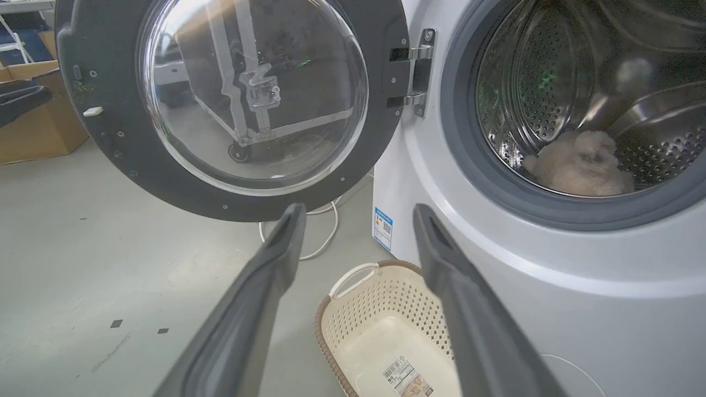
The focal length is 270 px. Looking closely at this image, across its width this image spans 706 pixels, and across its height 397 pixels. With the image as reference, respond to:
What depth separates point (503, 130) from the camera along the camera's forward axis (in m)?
0.683

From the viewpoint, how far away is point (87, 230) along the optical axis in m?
0.855

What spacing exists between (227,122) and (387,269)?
389 mm

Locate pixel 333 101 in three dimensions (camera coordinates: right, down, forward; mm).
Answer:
(-24, -124, 353)

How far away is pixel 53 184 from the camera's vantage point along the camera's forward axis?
1098mm

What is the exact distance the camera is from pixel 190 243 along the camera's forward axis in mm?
805

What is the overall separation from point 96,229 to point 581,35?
1432mm

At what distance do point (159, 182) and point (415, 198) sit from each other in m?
0.444

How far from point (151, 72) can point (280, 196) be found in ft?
0.816

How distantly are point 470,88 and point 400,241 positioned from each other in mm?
369

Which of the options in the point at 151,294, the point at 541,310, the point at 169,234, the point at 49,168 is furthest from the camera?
the point at 49,168

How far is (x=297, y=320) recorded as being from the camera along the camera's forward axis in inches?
23.86

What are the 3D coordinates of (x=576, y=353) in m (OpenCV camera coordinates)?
(0.328, 0.230, 0.377)

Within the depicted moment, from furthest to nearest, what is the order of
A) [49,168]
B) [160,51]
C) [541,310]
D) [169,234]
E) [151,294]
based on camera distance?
[49,168] > [169,234] > [151,294] > [541,310] > [160,51]

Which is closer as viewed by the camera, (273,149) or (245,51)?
(245,51)

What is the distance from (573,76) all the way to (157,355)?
1073 mm

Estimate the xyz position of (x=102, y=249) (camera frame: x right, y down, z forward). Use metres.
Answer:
(-0.750, 0.161, 0.785)

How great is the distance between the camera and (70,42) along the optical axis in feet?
0.900

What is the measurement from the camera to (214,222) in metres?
0.883

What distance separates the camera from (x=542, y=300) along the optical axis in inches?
15.60

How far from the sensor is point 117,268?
725mm

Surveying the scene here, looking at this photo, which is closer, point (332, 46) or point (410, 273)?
point (332, 46)

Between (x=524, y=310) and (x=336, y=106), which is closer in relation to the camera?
(x=336, y=106)
